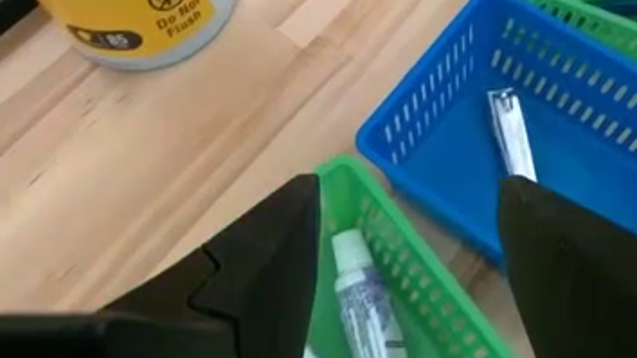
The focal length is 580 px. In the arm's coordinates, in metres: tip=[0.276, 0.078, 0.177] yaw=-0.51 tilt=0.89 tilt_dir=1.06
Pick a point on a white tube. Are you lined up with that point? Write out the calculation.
White tube: at (373, 330)
Going straight down, the gripper lands at: (385, 342)
Error right in the image ≈ -0.005 m
Error up in the image ≈ 0.005 m
Image right, in the arm's axes = (cos(yaw), sin(yaw)) = (cos(-0.51), sin(-0.51)) = (0.873, -0.488)
Image up, in the arm's axes = (-sin(yaw), cos(yaw)) = (0.488, 0.873)
Move = error right × image right + error up × image up = -0.005 × (0.873, -0.488) + 0.005 × (0.488, 0.873) = (-0.002, 0.007) m
New position = tip + move = (0.276, 0.078) + (-0.002, 0.007) = (0.274, 0.085) m
Length of the move = √((-0.002)² + 0.007²) = 0.007 m
Lined up (within 0.02 m)? 0.007 < 0.02, so yes
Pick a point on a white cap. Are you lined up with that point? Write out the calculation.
White cap: at (351, 254)
Going straight down, the gripper lands at: (385, 342)
Error right in the image ≈ -0.014 m
Error up in the image ≈ 0.039 m
Image right, in the arm's axes = (cos(yaw), sin(yaw)) = (cos(-0.51), sin(-0.51)) = (0.873, -0.488)
Image up, in the arm's axes = (-sin(yaw), cos(yaw)) = (0.488, 0.873)
Move = error right × image right + error up × image up = -0.014 × (0.873, -0.488) + 0.039 × (0.488, 0.873) = (0.007, 0.041) m
New position = tip + move = (0.276, 0.078) + (0.007, 0.041) = (0.283, 0.119) m
Length of the move = √(0.007² + 0.041²) = 0.042 m
Lined up (within 0.02 m)? 0.042 ≥ 0.02, so no
